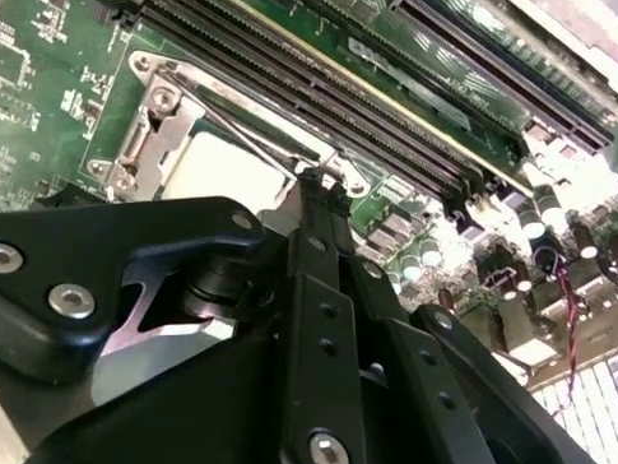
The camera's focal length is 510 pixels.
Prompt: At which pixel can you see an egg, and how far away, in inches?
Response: not in frame

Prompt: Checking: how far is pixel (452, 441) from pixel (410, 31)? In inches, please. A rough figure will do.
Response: 5

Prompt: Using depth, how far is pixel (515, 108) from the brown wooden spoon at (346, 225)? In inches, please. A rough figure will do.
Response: not in view

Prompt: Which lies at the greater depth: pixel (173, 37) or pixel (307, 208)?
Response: pixel (173, 37)

